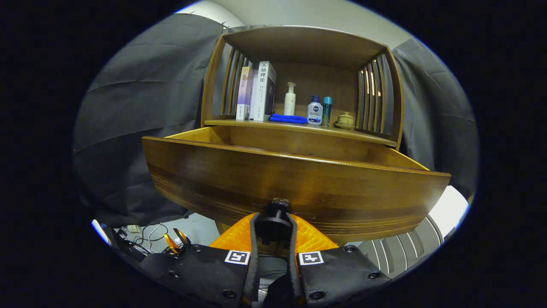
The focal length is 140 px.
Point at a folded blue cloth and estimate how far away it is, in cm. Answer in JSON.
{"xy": [289, 118], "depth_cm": 48.9}
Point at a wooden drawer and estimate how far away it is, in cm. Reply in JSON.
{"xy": [295, 179], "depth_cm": 14.1}
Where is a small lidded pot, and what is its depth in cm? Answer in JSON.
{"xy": [345, 120], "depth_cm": 50.7}
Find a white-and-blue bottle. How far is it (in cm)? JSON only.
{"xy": [315, 110], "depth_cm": 50.7}
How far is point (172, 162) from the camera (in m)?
0.17
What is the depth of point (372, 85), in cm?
37.3
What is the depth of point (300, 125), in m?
0.38
